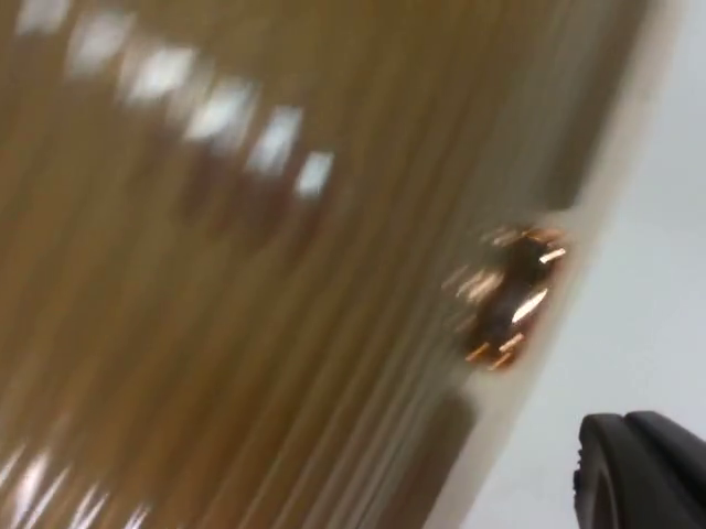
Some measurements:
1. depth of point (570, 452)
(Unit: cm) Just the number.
29.8
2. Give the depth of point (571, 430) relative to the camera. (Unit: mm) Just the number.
299
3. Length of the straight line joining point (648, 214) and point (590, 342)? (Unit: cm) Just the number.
6.4
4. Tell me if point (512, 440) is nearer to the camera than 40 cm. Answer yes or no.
yes
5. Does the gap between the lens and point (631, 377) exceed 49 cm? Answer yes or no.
no
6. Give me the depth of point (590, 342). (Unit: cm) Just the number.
30.6
